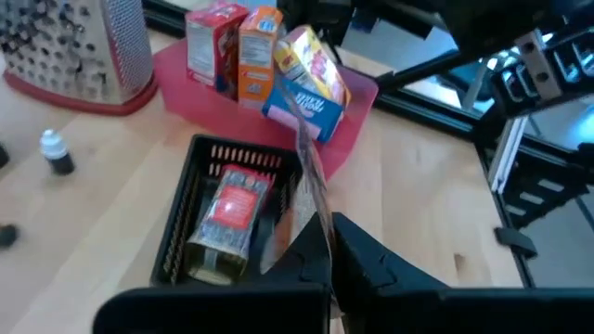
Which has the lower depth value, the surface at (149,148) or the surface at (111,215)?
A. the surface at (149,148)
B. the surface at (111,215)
B. the surface at (111,215)
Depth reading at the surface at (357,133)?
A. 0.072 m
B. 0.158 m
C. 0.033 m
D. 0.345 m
D. 0.345 m
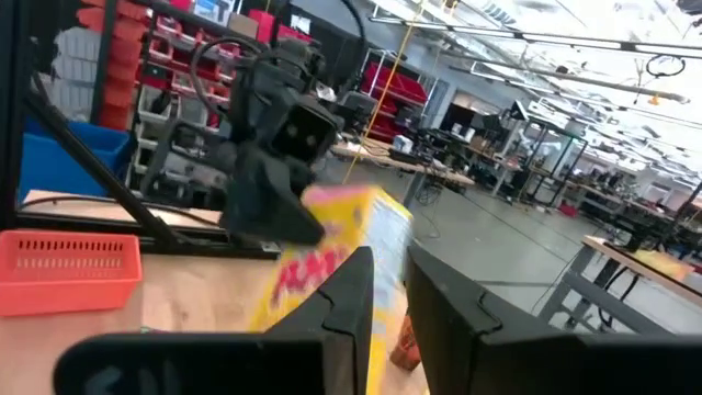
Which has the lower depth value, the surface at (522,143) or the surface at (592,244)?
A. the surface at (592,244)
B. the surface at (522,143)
A. the surface at (592,244)
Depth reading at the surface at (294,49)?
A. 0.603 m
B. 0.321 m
B. 0.321 m
